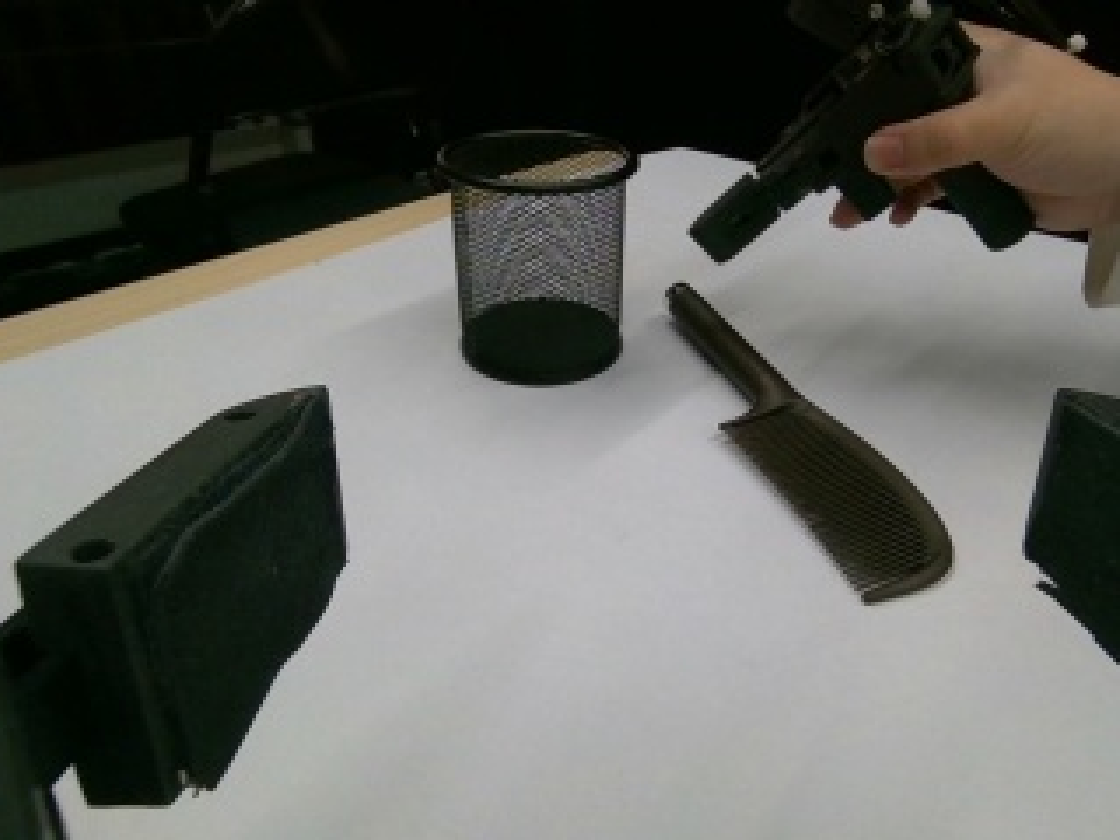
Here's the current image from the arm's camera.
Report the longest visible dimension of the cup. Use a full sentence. In the real world, the longest dimension of the cup is about 0.126 meters.
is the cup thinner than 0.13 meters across yep
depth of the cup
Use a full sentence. Relative to the camera, the cup sits at a depth of 0.350 meters.
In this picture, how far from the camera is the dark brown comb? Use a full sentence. The camera is separated from the dark brown comb by 0.299 meters.
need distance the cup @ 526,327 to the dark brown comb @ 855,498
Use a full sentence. The Euclidean distance from the cup @ 526,327 to the dark brown comb @ 855,498 measures 0.163 meters.
